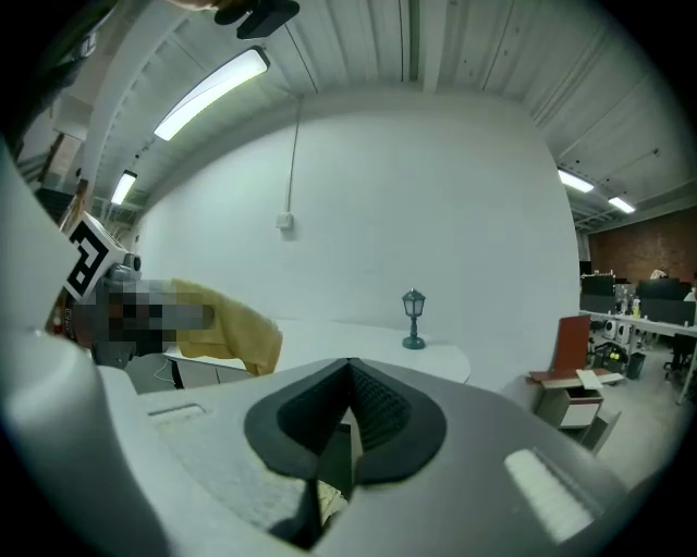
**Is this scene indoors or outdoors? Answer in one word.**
Indoors

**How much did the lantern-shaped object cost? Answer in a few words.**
Can't tell from the photo

**depth from camera for point 270,288
(Unit: mm) Just the number.**
889

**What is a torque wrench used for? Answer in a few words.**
Tightening bolts to a set torque

**Compare the depth of point 472,275 and the point located at 237,329. Which is farther?**
point 472,275

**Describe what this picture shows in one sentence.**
A wide-angle view from a gripper shows its dark jaws in front of a white table with a small lantern-shaped lamp, a yellow cloth to the left, and an office-like area to the right.

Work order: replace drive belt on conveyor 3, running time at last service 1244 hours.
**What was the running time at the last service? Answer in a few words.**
1244 hours

**How far away does the little lamp located at 413,318 sit from the point where this was shot? (Unit: mm) Just the number.**
478

**please estimate depth for point 426,317
(Unit: mm) Just the number.**
729

